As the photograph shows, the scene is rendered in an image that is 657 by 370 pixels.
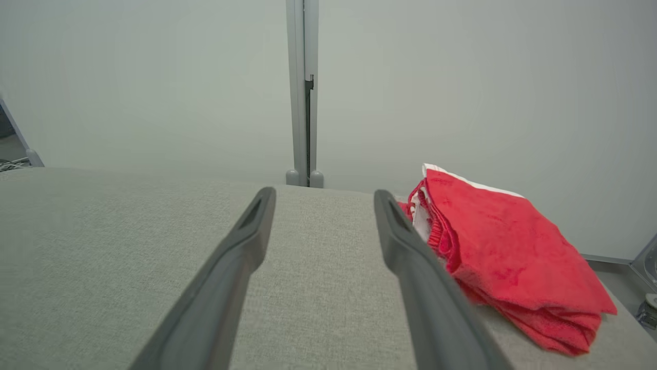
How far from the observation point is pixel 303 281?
0.257 m

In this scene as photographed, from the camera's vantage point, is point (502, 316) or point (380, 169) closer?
point (502, 316)

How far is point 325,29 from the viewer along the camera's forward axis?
0.546 m

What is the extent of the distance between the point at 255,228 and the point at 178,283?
0.225 metres

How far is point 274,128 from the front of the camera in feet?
2.212

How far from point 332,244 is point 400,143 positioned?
0.427 meters

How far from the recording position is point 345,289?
0.827 ft

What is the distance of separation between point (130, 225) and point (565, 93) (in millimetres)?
847

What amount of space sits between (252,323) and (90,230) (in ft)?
0.853

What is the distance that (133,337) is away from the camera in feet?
0.666

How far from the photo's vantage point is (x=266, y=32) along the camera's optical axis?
561 millimetres

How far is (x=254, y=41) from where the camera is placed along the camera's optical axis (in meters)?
0.574

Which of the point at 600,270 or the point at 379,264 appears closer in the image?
the point at 379,264

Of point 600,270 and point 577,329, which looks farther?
point 600,270

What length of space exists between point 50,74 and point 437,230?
1.073 m

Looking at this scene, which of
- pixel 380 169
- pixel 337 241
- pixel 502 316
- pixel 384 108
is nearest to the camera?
pixel 502 316

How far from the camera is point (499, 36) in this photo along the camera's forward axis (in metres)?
0.503

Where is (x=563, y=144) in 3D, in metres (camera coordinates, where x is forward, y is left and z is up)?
(0.587, -0.571, 0.086)

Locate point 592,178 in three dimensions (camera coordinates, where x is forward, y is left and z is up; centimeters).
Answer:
(61.4, -67.8, 0.6)

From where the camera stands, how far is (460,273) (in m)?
0.203

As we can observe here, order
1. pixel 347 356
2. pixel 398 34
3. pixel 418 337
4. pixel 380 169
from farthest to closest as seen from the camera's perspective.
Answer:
1. pixel 380 169
2. pixel 398 34
3. pixel 347 356
4. pixel 418 337

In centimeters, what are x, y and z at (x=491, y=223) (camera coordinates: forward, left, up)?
(25.4, -16.9, -4.4)

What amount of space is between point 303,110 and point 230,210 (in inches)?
14.65
